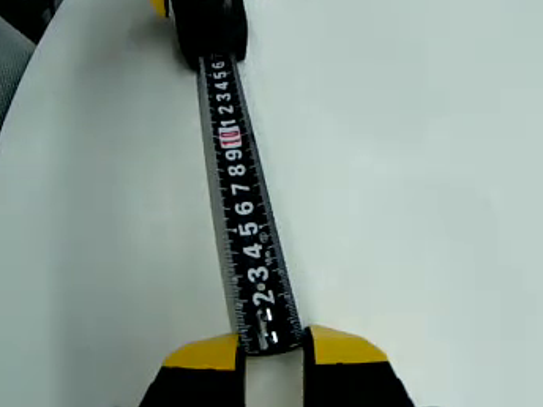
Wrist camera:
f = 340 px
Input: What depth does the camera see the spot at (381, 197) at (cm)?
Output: ~15.6 cm
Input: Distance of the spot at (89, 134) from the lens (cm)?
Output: ~19.0 cm
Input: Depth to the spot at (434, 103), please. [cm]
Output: ~18.1 cm
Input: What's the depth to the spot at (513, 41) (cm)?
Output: ~21.2 cm
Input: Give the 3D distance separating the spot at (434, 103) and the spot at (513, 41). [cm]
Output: ~14.2 cm
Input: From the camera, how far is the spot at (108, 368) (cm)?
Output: ~12.7 cm
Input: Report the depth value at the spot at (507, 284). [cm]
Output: ~12.9 cm
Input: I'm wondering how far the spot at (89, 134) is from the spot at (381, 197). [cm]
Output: ~18.0 cm
